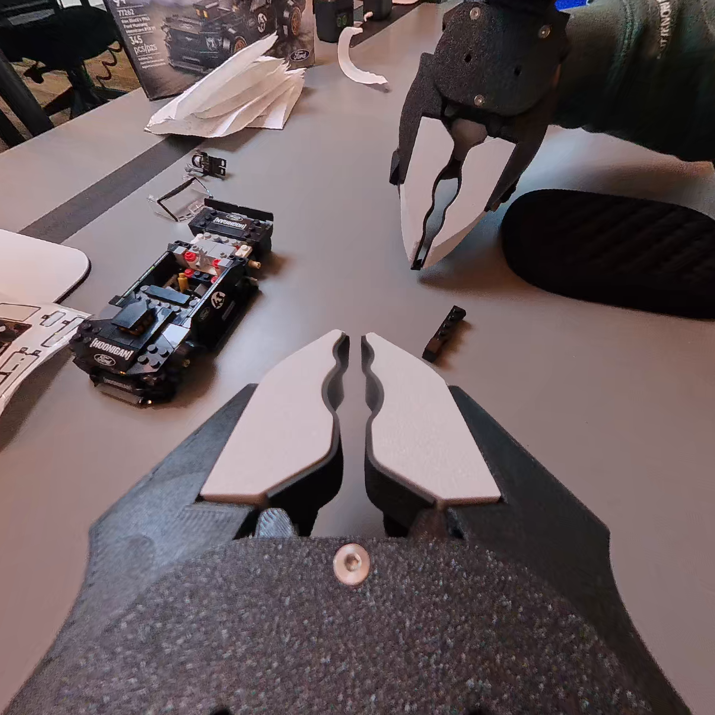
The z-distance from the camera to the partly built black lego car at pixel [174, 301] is 202mm.
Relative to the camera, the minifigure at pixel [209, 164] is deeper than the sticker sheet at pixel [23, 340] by 121mm.
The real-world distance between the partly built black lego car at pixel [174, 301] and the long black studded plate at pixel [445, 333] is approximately 186mm.
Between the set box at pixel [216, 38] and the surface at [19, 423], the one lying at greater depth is the set box at pixel [216, 38].
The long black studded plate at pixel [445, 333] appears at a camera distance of 209mm.
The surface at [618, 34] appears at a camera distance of 205mm.
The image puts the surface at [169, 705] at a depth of 36mm.
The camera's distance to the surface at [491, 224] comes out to 289mm.
